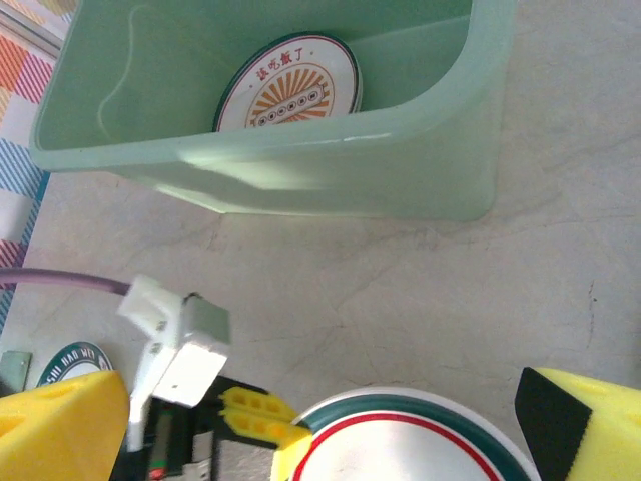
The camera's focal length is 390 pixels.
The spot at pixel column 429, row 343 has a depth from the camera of 30.7 centimeters.
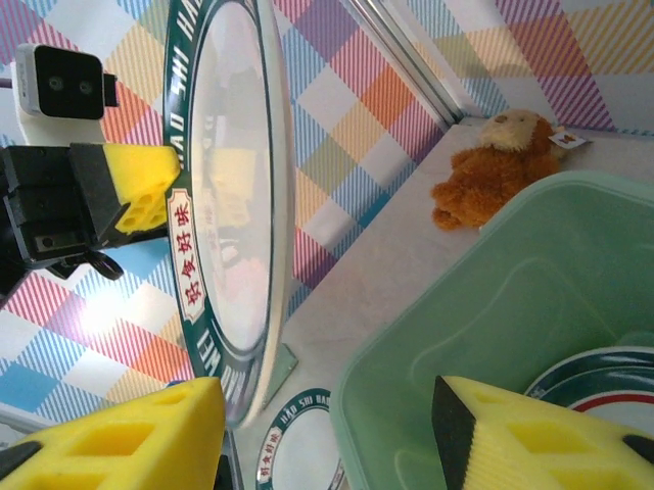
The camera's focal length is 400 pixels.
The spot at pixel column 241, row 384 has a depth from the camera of 13.8 centimeters.
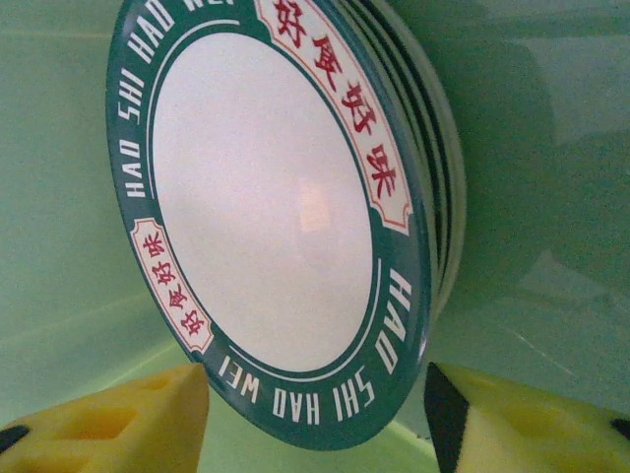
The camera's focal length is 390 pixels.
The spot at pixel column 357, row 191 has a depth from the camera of 10.9 centimeters.
